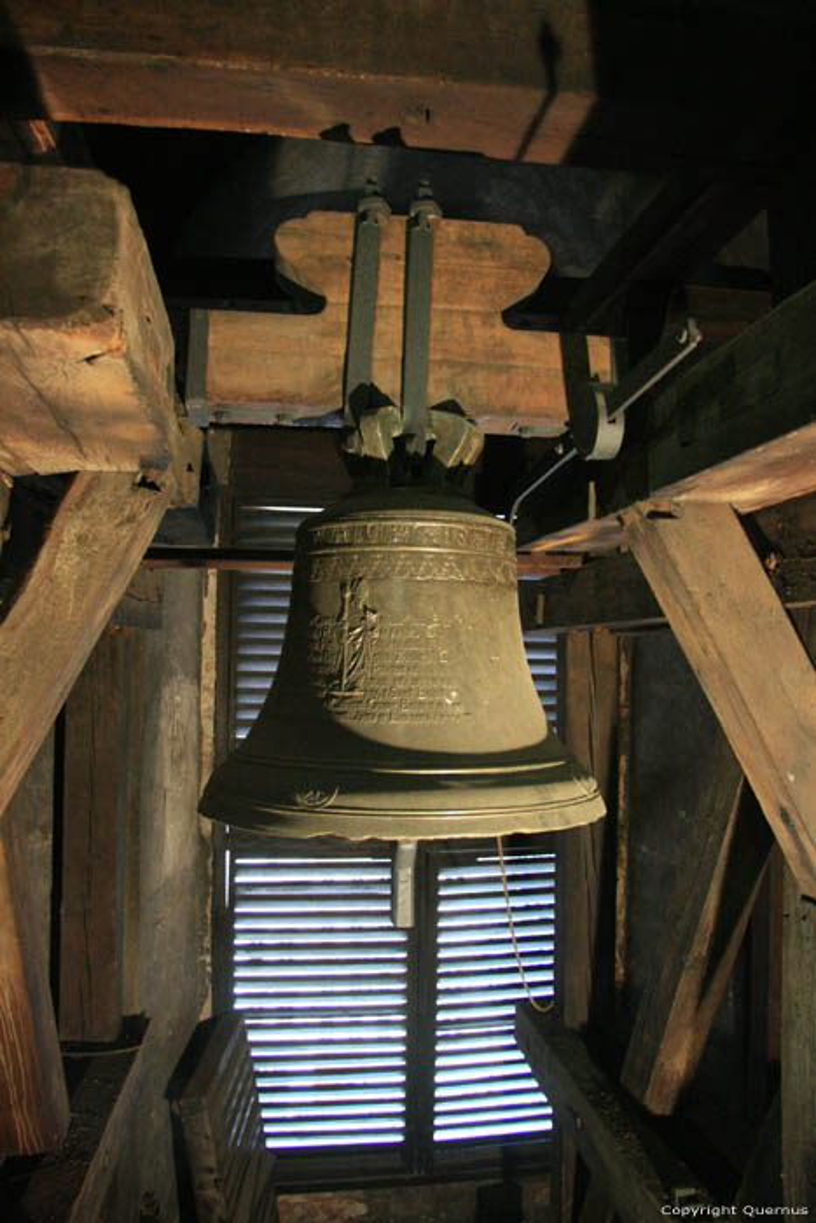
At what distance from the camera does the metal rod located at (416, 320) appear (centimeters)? Around 198.2 cm.
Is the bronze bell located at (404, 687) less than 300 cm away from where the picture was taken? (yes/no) Yes.
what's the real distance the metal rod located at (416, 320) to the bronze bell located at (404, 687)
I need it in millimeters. About 802 mm, straight-line.
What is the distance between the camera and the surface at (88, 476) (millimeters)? Estimated at 2043 mm.
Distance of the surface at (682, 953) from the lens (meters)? Roughly 2.868 m.
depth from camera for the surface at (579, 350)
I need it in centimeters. Somewhere near 211.5 cm.
